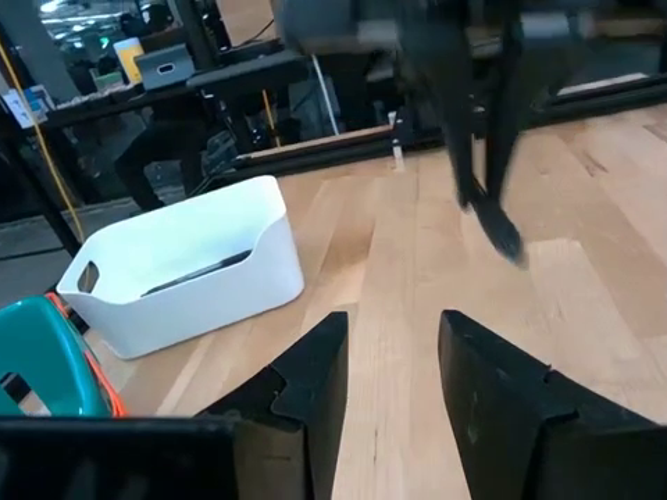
The off-center distance of the white bin at pixel (164, 243) from the gripper centerline is 22 centimeters left.
Projected onto the approach axis, the distance from the fingertips to the white bin at pixel (164, 243) comes to 36 centimeters.
